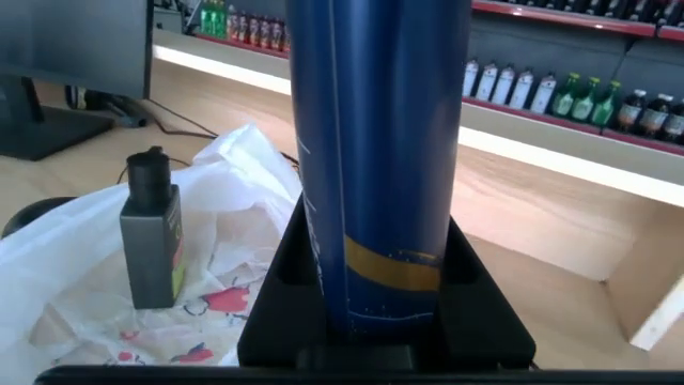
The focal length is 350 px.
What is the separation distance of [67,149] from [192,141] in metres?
0.185

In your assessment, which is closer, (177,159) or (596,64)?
(177,159)

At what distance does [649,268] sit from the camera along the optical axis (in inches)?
14.12

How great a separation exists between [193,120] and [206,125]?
27 mm

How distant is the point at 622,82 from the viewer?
1.497m

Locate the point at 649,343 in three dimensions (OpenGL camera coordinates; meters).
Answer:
(0.304, -0.148, -0.344)

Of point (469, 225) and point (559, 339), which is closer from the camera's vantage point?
point (559, 339)

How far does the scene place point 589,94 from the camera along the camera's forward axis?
1.451m

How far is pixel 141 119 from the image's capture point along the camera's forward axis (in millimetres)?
593

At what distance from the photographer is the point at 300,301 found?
7.5 cm

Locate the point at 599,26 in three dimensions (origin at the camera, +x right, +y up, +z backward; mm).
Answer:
(984, 644, -1323)

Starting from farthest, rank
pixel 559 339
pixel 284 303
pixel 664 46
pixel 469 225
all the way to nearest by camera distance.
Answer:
pixel 664 46 > pixel 469 225 > pixel 559 339 > pixel 284 303

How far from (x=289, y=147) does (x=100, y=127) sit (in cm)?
32.6

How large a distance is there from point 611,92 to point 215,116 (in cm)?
163.4

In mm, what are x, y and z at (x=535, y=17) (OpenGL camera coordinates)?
(780, 711, -1390)

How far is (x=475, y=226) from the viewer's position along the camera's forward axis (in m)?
0.492

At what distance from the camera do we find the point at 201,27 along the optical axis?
1734 millimetres

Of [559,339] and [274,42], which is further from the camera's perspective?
[274,42]

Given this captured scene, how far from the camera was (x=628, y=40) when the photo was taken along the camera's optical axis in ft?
4.660

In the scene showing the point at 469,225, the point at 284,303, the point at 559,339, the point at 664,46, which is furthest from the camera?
the point at 664,46

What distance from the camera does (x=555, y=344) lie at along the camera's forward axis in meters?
0.339

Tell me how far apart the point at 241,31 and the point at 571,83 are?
61.73 inches

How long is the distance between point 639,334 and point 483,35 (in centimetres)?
160.7
